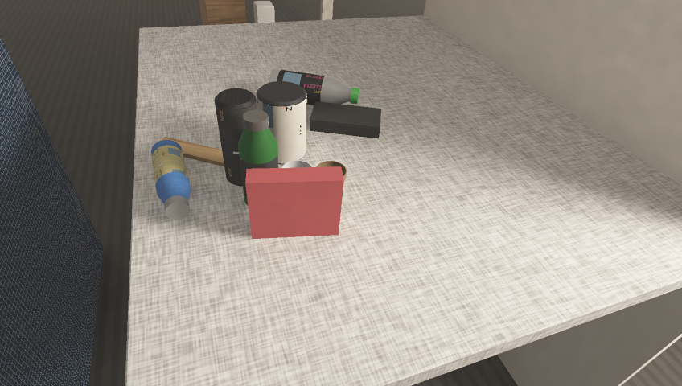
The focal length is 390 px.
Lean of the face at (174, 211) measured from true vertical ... 0°
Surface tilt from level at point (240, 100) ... 1°
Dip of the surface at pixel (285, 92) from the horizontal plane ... 0°
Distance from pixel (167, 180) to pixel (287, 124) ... 18.1 cm
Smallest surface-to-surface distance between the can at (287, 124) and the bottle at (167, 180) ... 11.5 cm
